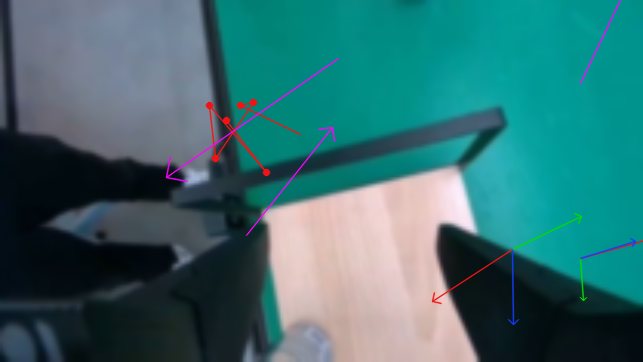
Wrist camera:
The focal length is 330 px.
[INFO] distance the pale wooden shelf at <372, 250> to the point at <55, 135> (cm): 181.8
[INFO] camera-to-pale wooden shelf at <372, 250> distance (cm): 30.3
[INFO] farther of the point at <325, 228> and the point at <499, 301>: point at <325, 228>
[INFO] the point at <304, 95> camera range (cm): 38.1
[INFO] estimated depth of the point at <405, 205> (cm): 30.1
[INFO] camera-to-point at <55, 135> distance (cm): 152.3
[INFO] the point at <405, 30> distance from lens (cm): 36.8
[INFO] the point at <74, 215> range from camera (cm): 130.8
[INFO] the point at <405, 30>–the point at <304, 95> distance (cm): 13.6
